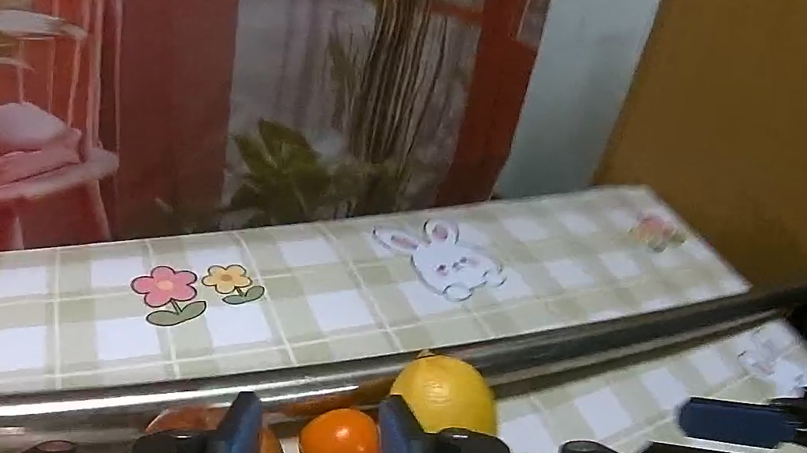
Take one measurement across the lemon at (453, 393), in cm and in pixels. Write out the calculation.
True size ≈ 4.5 cm
Edges: (391, 390), (493, 396)
Size in the image = √((493 - 391)² + (396 - 390)²) = 102 px
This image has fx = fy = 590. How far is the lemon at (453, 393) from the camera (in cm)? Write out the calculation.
Distance from the camera = focal length · true size / size in the image = 590 · 4.5 / 102 = 26.0 cm
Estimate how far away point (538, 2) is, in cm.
57.4
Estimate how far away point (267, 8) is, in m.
0.472
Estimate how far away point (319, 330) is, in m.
0.329
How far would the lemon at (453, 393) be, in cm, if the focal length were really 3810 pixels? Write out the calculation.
Distance from the camera = focal length · true size / size in the image = 3810 · 4.5 / 102 = 168.1 cm
